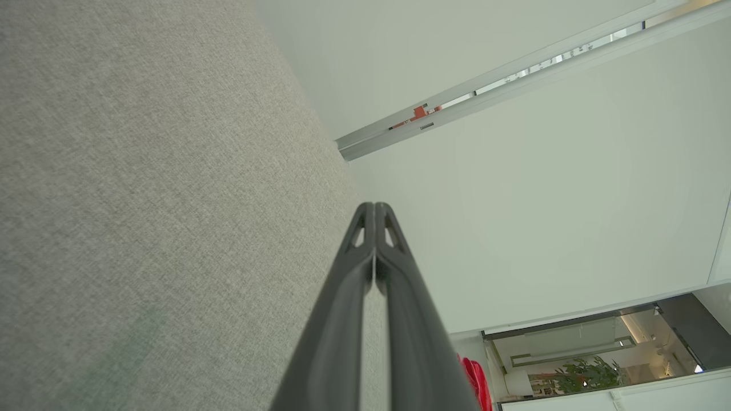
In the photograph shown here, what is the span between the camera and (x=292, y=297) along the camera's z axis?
0.745 ft

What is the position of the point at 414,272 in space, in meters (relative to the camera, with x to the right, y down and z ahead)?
(0.013, 0.020, 0.074)

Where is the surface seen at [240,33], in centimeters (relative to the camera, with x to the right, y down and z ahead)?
(-12.9, -17.0, 28.5)

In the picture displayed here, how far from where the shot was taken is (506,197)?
81.0 centimetres

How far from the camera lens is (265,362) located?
0.616ft

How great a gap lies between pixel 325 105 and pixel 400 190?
32.3 centimetres

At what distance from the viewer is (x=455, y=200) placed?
2.739ft

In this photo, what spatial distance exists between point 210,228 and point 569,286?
1198mm

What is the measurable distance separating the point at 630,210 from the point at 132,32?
1.12 metres

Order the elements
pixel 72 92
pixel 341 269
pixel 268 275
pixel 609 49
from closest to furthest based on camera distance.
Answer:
pixel 341 269
pixel 72 92
pixel 268 275
pixel 609 49

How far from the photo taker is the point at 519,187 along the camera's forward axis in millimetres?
789

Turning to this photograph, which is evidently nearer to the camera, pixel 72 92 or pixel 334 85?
pixel 72 92

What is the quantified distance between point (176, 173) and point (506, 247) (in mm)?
955

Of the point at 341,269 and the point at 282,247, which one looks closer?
the point at 341,269

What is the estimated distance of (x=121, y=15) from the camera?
17.0cm

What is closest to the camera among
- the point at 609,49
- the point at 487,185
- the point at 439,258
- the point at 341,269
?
the point at 341,269

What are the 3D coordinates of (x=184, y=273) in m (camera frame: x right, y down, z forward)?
(-0.104, 0.045, 0.159)

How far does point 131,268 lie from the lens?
0.448 feet

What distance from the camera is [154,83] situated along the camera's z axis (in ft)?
0.58

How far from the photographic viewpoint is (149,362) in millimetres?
132

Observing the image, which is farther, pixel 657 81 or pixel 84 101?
pixel 657 81

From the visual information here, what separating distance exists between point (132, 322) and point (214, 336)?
46 mm

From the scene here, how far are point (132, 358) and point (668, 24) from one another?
3.153ft
